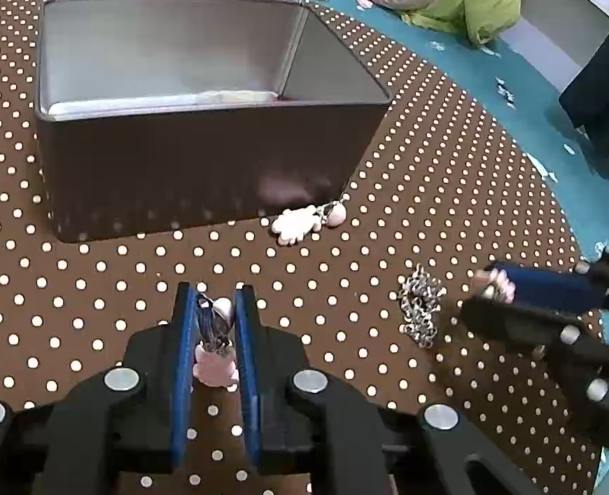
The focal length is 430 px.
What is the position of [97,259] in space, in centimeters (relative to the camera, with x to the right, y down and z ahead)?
(-8.3, 0.6, 16.1)

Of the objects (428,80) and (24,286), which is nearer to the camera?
(24,286)

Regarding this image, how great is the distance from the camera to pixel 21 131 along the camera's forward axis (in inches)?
7.09

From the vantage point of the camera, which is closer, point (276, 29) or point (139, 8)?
point (139, 8)

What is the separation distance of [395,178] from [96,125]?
18.1 centimetres

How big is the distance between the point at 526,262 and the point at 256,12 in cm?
22.3

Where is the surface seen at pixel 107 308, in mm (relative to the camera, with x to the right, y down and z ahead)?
(-74, 25, 151)

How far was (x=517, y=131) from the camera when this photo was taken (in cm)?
99.9

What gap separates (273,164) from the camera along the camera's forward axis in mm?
172

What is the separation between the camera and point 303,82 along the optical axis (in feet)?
0.76

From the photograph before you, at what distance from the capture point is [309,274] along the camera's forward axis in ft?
0.64

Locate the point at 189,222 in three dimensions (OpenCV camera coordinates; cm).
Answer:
(-5.0, -1.1, 18.2)

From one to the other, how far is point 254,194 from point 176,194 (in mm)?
36

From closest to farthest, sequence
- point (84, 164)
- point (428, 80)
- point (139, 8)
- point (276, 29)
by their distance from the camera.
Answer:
point (84, 164) → point (139, 8) → point (276, 29) → point (428, 80)

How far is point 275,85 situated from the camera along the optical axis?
25.2 centimetres

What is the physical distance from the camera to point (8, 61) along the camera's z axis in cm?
20.5

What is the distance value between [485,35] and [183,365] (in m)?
1.49

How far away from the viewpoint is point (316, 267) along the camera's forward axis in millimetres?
197

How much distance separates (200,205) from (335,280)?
0.229 ft

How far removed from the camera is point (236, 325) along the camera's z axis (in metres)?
0.11

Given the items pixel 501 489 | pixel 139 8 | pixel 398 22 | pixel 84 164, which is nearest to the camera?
pixel 501 489

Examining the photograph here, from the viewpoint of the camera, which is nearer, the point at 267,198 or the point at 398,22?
the point at 267,198

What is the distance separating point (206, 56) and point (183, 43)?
17mm
